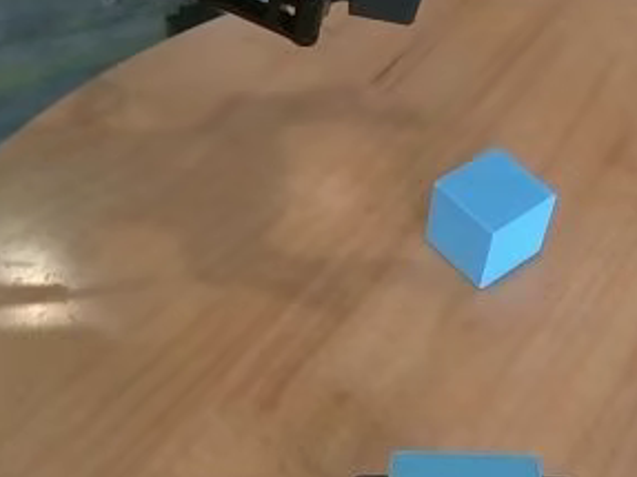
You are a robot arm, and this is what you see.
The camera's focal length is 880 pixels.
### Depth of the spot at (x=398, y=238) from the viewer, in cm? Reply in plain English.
The spot at (x=398, y=238) has a depth from the camera of 32.1cm.

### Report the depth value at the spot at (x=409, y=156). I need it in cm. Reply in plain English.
In camera coordinates, the spot at (x=409, y=156) has a depth of 35.0cm.

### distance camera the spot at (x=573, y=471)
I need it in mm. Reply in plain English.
From the lens, the spot at (x=573, y=471) is about 259mm away.

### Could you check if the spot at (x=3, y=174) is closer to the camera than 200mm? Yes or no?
No

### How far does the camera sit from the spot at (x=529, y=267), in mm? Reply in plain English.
From where the picture was taken, the spot at (x=529, y=267) is about 313mm away.

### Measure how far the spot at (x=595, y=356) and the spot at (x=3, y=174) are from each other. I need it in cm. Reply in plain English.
The direct distance between the spot at (x=595, y=356) and the spot at (x=3, y=174) works out to 22.6cm.

